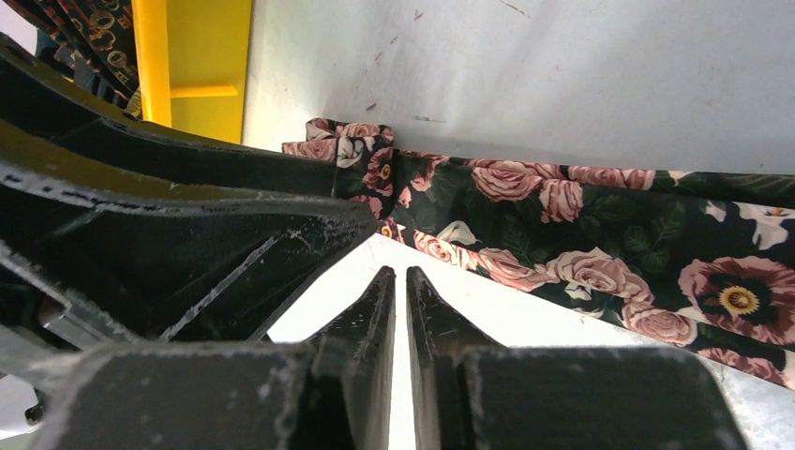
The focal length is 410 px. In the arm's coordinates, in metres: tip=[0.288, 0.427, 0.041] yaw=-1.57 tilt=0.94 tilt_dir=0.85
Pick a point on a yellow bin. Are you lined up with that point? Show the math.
Yellow bin: at (191, 56)
Going straight down, the gripper lands at: (441, 256)
Gap right in the image: about -0.147 m
Gap up in the image: about 0.083 m
Image right, in the arm's axes = (cos(yaw), sin(yaw)) = (cos(-1.57), sin(-1.57)) = (0.001, -1.000)
Image up, in the arm's axes = (-sin(yaw), cos(yaw)) = (1.000, 0.001)
Move = gap right * image right + gap up * image up = -0.147 * (0.001, -1.000) + 0.083 * (1.000, 0.001) = (0.083, 0.147) m
Target = tip + move = (0.288, 0.427) + (0.083, 0.147) = (0.371, 0.574) m
Length of the move = sqrt(0.083^2 + 0.147^2) = 0.169 m
Lined up (within 0.02 m)? 0.169 >= 0.02, so no
